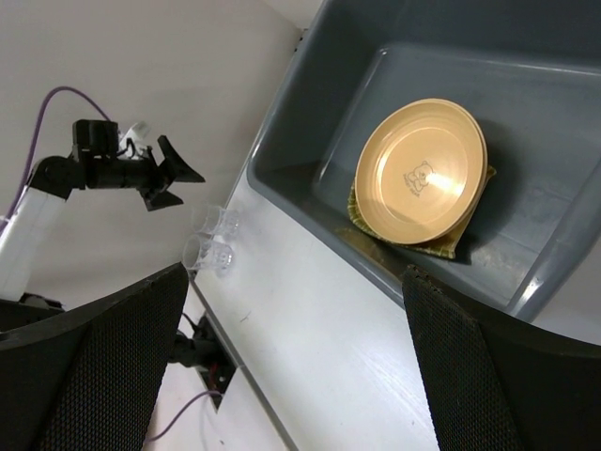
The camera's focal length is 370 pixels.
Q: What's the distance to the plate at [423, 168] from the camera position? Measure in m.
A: The plate at [423, 168] sits about 0.516 m away.
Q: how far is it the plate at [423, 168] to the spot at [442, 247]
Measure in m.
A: It comes to 0.114 m.
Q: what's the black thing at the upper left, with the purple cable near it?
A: It's a black robot gripper on the end of an arm.
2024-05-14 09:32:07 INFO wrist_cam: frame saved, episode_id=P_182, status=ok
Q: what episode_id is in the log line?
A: P_182
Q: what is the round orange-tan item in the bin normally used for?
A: serving or holding food
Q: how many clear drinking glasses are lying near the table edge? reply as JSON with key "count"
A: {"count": 2}
